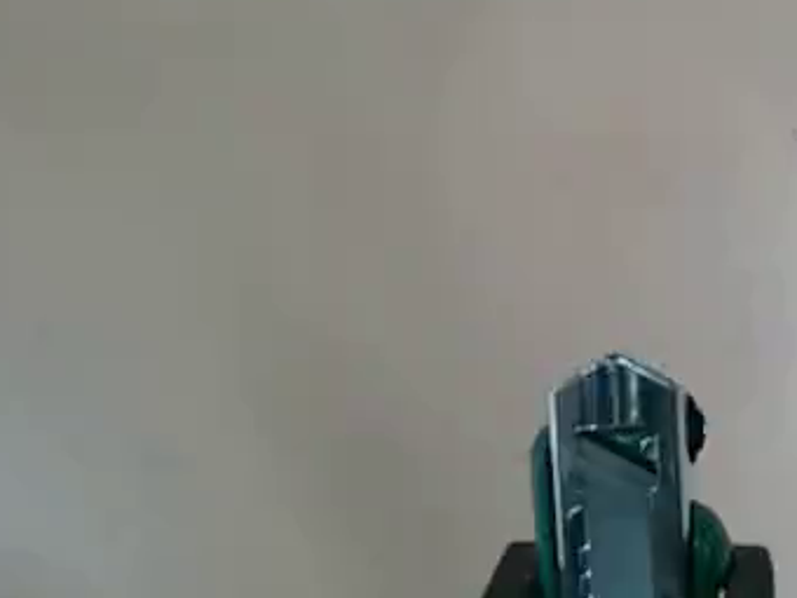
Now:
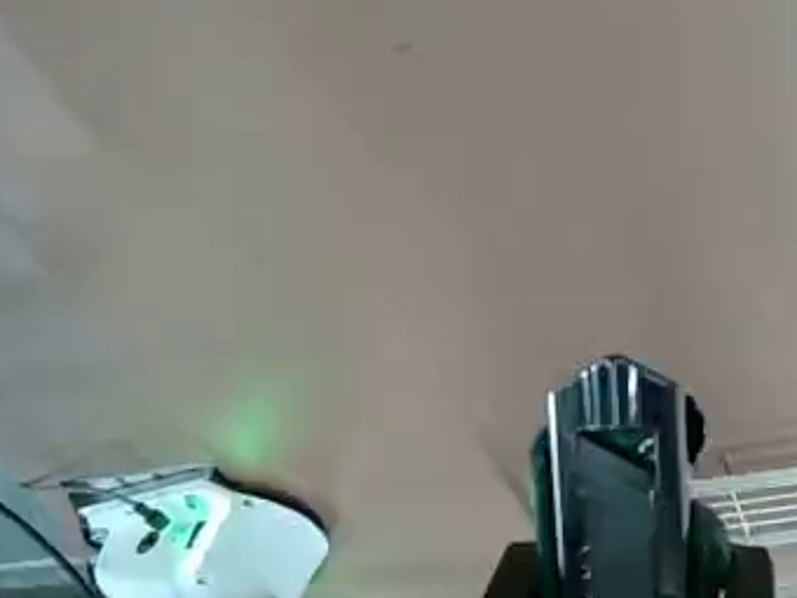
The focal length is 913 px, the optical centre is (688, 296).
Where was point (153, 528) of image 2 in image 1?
out of view
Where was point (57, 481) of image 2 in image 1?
out of view
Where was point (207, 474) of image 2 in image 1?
out of view
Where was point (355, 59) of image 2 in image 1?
out of view
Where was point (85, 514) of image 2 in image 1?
out of view
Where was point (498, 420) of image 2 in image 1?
out of view
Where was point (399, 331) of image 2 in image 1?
out of view
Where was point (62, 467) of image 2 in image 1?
out of view
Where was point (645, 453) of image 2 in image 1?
moved
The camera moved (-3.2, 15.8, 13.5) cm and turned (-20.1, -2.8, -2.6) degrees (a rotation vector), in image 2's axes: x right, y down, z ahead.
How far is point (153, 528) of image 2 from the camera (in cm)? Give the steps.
Same point in image 1: out of view, so can't triangulate
Depth ≈ 80.0 cm
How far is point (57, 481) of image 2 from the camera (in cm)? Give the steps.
Same point in image 1: out of view, so can't triangulate
Depth ≈ 83.0 cm
